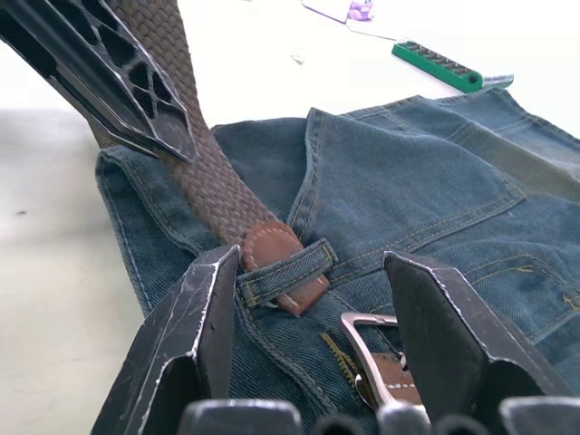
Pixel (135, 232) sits 0.153 meters from the camera.
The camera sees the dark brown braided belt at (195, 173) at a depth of 0.135 meters.
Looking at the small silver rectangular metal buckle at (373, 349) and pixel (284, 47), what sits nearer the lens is the small silver rectangular metal buckle at (373, 349).
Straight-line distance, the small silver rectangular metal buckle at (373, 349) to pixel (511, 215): 0.167 meters.
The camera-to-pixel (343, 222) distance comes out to 0.186 meters.
